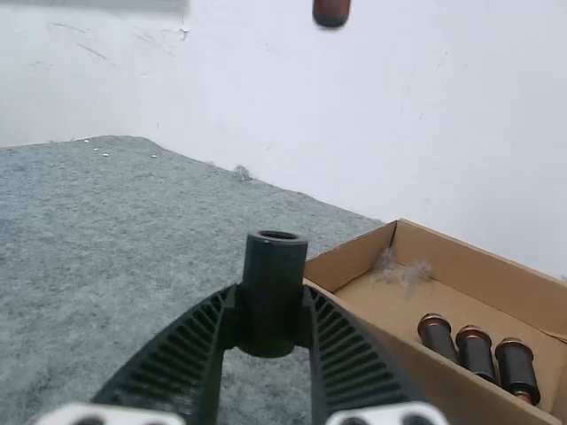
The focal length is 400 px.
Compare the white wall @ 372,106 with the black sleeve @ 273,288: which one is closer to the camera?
The black sleeve.

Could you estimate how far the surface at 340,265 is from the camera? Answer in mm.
346 millimetres.

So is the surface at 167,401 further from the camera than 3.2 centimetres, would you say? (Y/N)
Y.

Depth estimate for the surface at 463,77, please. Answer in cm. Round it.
42 centimetres.

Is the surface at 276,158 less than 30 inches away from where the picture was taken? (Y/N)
Y.

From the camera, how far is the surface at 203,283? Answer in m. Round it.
0.31 metres.

